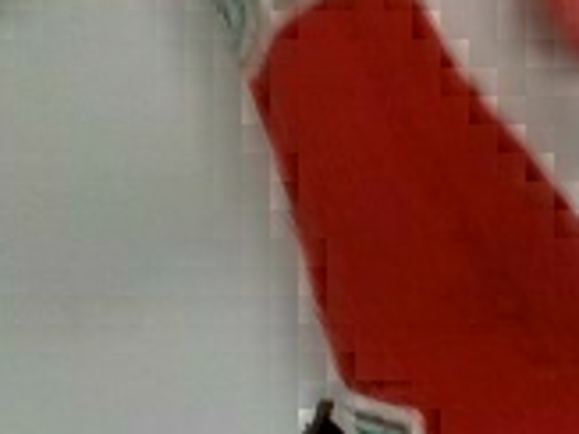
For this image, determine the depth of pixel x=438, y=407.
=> 8.8 inches
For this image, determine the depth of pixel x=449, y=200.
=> 8.8 inches
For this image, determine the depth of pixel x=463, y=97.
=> 8.9 inches
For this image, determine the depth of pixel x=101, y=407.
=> 9.7 inches
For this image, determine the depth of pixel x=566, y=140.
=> 9.6 inches
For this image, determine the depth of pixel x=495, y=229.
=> 8.8 inches
